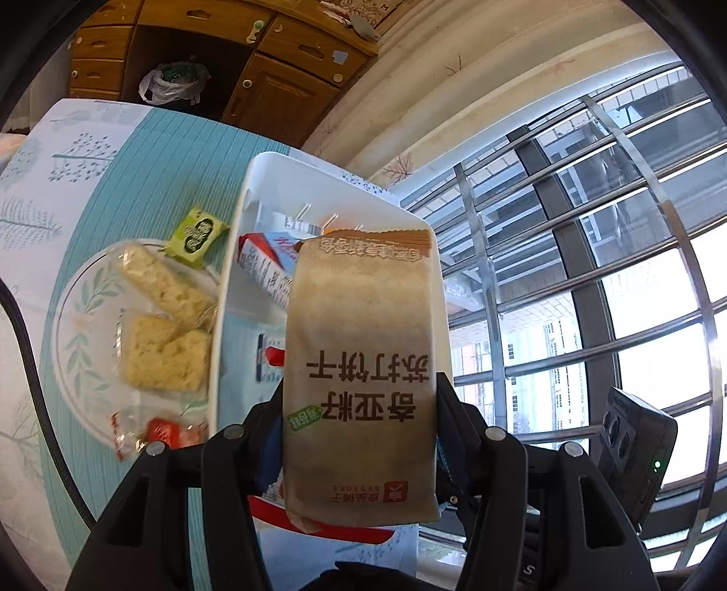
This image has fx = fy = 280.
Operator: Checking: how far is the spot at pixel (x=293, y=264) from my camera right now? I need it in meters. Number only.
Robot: 0.231
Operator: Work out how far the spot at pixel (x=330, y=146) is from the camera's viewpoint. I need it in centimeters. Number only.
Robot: 52.8
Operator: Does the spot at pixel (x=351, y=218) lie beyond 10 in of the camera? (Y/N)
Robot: Y.
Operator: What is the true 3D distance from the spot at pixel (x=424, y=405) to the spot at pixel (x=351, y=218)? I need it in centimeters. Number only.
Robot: 28.0
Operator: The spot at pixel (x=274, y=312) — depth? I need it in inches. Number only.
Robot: 9.6
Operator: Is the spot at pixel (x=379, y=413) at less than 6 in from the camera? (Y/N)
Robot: Y.
